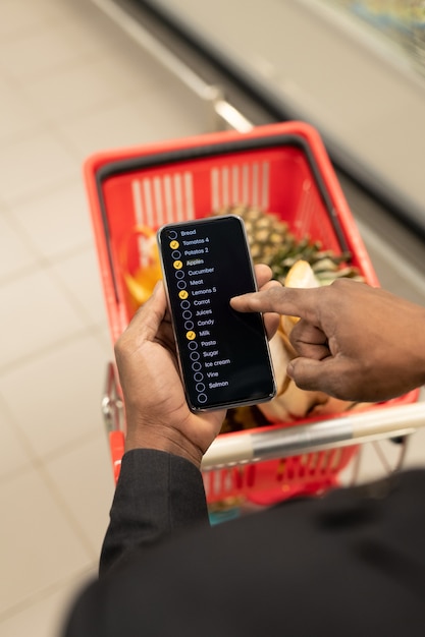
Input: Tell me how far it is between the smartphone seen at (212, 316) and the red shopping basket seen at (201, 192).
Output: ~13.9 in.
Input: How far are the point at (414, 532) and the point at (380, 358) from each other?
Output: ~10.5 in.
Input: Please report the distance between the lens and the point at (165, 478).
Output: ~32.9 in.
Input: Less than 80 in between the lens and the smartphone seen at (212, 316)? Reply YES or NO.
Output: YES.
